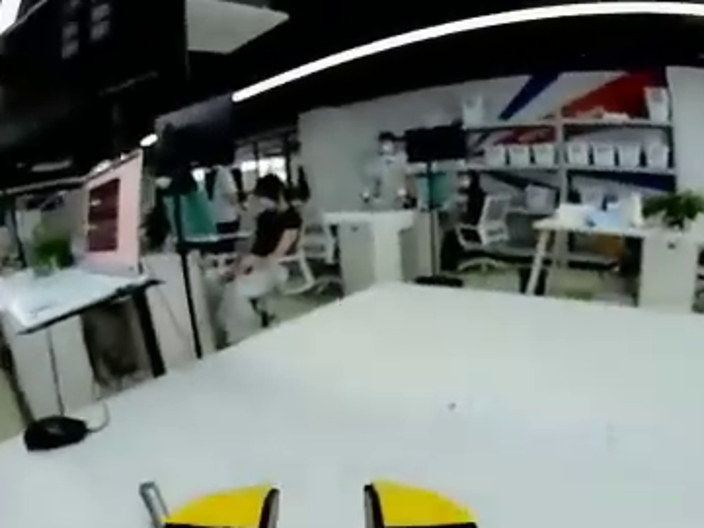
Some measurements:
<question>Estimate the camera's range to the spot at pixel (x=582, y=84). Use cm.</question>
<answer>About 450.7 cm.</answer>
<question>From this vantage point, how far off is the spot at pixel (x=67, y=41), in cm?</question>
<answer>Roughly 61.3 cm from the viewpoint.</answer>
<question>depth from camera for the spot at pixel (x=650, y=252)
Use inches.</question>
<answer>89.1 in from the camera.</answer>
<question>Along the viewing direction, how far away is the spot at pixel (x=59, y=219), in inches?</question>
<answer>Depth: 153.6 in.</answer>
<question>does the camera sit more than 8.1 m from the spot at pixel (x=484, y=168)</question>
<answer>no</answer>
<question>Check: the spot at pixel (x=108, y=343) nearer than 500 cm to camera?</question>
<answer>yes</answer>
